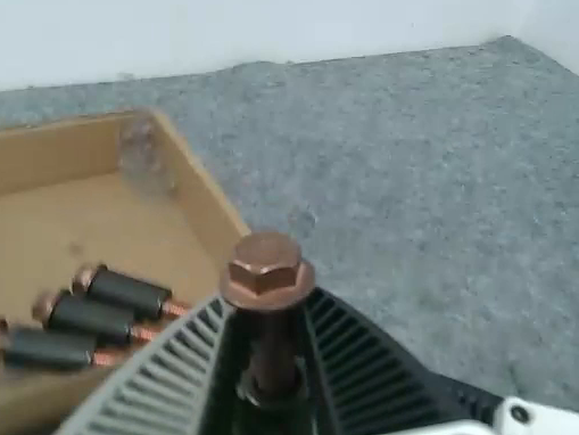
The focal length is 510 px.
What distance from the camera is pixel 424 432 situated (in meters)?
0.072

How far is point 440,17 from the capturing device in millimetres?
549

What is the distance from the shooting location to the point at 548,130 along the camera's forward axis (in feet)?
1.476

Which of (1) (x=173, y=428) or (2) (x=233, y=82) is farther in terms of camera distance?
(2) (x=233, y=82)

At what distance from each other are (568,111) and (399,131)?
200mm

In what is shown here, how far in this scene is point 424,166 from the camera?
375 mm

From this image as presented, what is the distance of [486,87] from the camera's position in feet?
1.628

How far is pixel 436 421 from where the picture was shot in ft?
0.251

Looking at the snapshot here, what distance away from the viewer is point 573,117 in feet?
1.569

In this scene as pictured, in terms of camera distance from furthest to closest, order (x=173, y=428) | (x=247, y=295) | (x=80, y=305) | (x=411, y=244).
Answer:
(x=411, y=244) > (x=80, y=305) > (x=247, y=295) > (x=173, y=428)

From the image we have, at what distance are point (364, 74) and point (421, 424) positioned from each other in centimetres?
43.5

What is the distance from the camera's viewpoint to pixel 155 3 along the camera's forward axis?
0.394 metres

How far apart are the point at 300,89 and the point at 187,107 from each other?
0.101 meters

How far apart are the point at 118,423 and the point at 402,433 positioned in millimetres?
43

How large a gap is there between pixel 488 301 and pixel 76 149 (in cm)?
24.8

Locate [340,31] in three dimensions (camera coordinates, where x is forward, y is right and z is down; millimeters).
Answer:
(496, 49, -179)

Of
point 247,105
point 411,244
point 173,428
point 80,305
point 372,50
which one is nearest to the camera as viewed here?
point 173,428

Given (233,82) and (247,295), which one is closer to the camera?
(247,295)

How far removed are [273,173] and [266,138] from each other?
0.135 feet

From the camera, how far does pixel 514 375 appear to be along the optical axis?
0.250 meters

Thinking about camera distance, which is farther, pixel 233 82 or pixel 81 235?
pixel 233 82

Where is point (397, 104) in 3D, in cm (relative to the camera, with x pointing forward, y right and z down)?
(44.1, 9.3, -9.8)

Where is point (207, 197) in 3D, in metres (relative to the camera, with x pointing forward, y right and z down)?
(0.271, -0.043, -0.010)
